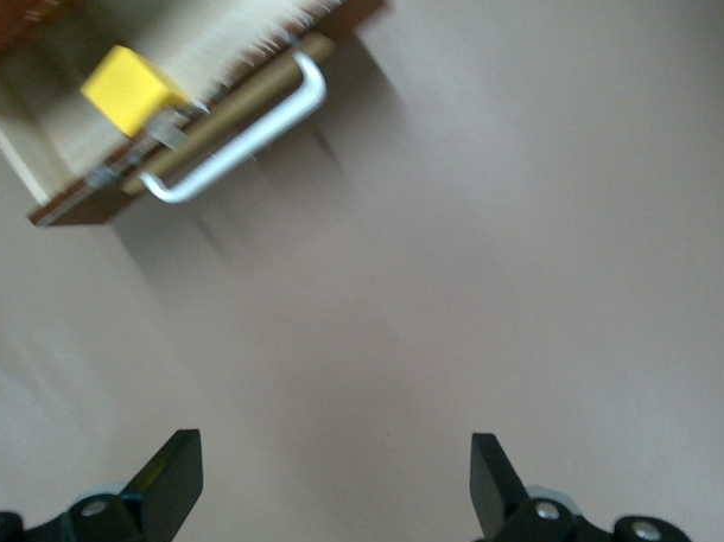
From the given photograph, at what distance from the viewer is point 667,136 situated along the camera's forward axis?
0.471m

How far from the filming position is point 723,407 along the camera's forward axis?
0.481 m

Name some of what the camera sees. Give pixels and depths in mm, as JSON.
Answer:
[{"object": "block", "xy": [131, 89], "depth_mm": 351}, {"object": "handle", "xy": [243, 139], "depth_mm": 358}]

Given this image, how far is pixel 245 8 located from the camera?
0.386 metres

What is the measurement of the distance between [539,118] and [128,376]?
22.22 inches

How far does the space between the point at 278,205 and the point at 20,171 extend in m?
0.237

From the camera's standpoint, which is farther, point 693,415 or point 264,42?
point 693,415

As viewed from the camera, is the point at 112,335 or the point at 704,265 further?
the point at 112,335

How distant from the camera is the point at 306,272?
0.528 meters

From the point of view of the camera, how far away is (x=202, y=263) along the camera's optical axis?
54.3 cm

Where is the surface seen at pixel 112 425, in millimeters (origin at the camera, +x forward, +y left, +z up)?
(573, 312, -193)

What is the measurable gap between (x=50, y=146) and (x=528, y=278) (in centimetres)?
48.2

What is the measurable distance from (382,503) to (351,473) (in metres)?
0.051

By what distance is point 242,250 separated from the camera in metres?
0.536

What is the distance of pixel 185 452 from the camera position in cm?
13.7

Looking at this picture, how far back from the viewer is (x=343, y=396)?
53.3 centimetres

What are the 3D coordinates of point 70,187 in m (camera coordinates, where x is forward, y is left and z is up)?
(0.342, 0.216, 0.061)

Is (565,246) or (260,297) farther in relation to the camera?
(260,297)
